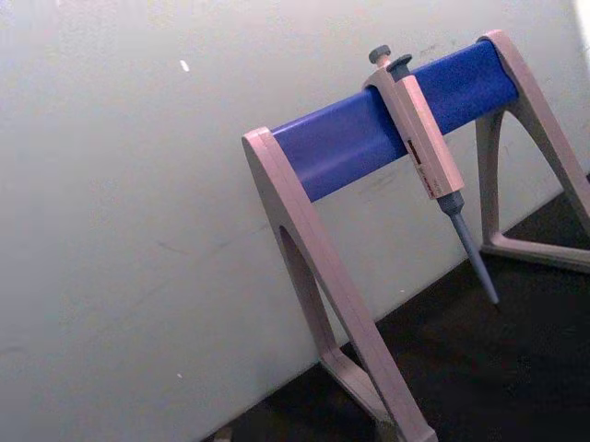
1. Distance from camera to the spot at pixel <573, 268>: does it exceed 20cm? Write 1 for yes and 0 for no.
1
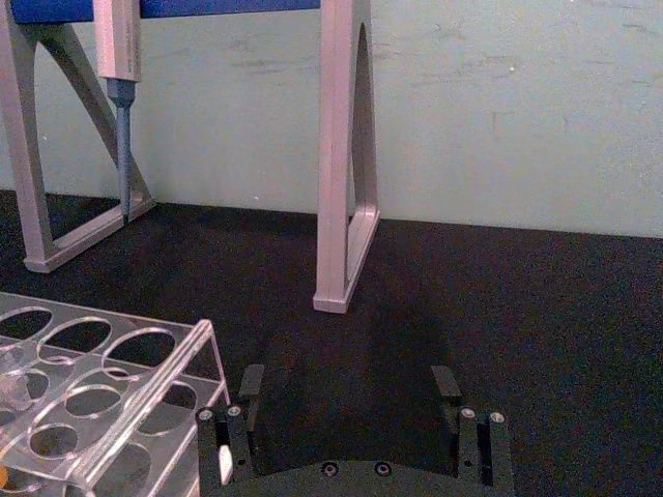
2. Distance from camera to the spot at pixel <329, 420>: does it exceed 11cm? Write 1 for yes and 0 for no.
1
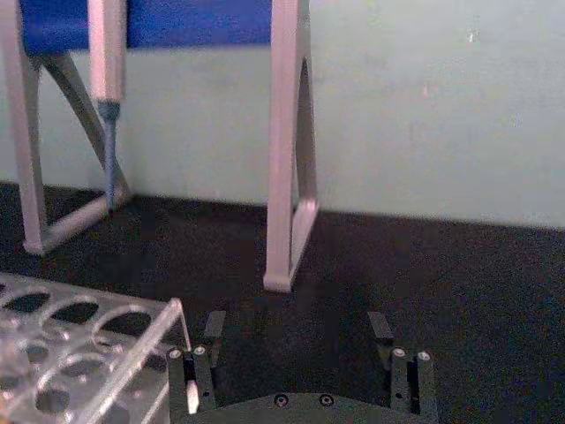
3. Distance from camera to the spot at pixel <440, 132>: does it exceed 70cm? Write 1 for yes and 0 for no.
0
